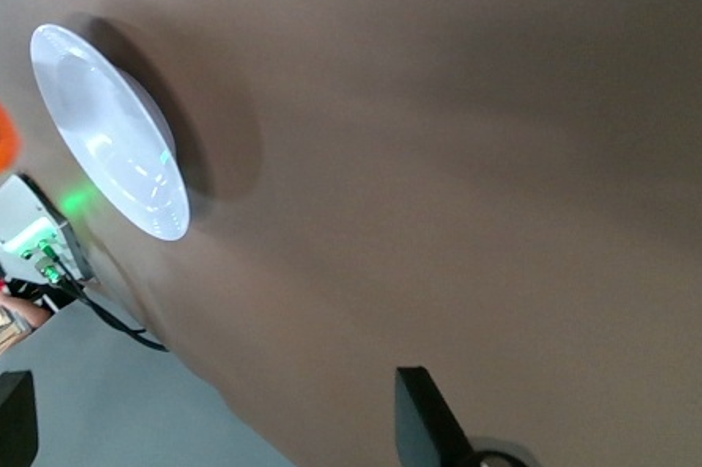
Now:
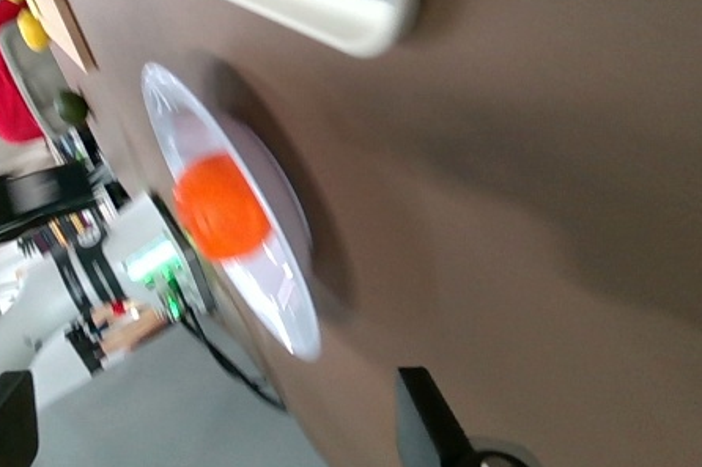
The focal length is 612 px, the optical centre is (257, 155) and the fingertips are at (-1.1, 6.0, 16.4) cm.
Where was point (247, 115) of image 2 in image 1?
[121, 59]
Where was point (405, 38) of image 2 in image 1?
out of view
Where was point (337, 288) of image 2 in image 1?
[199, 185]
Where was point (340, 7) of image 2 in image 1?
out of view
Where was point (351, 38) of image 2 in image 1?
out of view
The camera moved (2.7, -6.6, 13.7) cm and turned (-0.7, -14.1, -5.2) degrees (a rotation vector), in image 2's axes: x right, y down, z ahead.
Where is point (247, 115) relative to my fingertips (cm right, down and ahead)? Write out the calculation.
In image 1: (121, 59)
Lens distortion: small
With the camera's turn undone = (121, 59) rotated by (0.7, 14.1, 5.2) degrees = (283, 49)
Shift in y = 49 - 115 = -66 px
Pixels from centre = 49 - 155 = -106 px
Depth = (focal length * move down - pixels from centre * move ahead) / shift = (612 * (-6.6) - (-106) * 13.7) / (-66) = (-4039.2 - (-1452.2)) / (-66) = -2587 / (-66) = 39.2 cm
Right of the camera = (x - centre x) * depth / focal length = (247 - 257) * 39.2 / 612 = -0.6 cm
Down from the camera = (y - centre y) * depth / focal length = (115 - 155) * 39.2 / 612 = -2.6 cm
Offset = (right, down, depth) - fingertips = (-0.6, -2.6, 39.2) - (-1.1, 6.0, 16.4) = (0.5, -8.6, 22.8) cm
Is that point where the fingertips would close? no
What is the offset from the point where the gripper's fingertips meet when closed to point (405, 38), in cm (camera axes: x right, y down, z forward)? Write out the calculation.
In image 1: out of view, so can't triangulate
Estimated depth ≈ 20.3 cm
Right of the camera = (x - centre x) * depth / focal length = (405 - 257) * 20.3 / 612 = 4.9 cm
Down from the camera = (y - centre y) * depth / focal length = (38 - 155) * 20.3 / 612 = -3.9 cm
Offset = (right, down, depth) - fingertips = (4.9, -3.9, 20.3) - (-1.1, 6.0, 16.4) = (6.0, -9.9, 3.9) cm
Is that point where the fingertips would close? no
